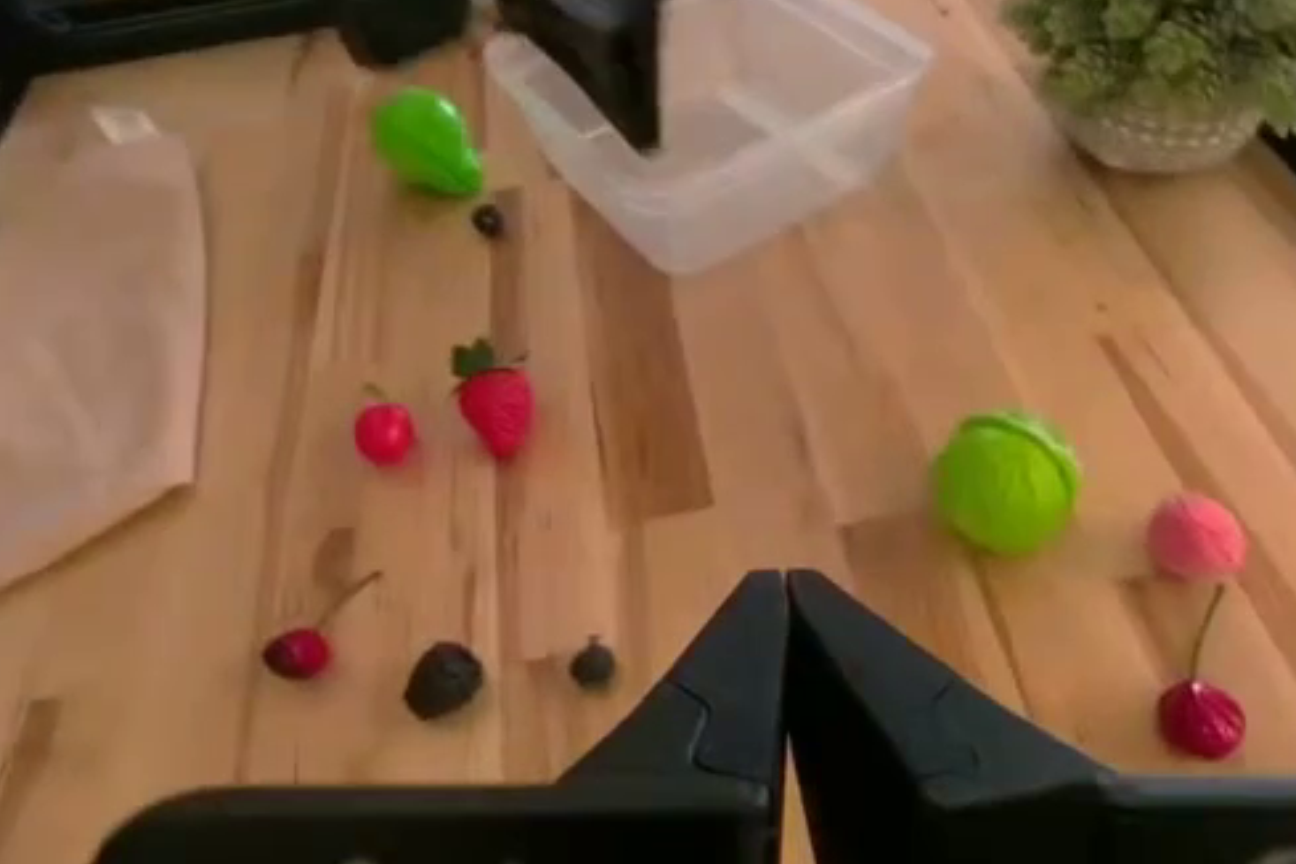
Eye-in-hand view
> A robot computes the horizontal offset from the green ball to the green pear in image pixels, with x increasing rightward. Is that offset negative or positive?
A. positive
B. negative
B.
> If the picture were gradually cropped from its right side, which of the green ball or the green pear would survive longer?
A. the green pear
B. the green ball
A.
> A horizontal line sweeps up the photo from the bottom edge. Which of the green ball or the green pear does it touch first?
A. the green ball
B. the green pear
A.
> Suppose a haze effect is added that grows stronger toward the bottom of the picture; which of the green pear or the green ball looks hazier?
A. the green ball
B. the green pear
A.
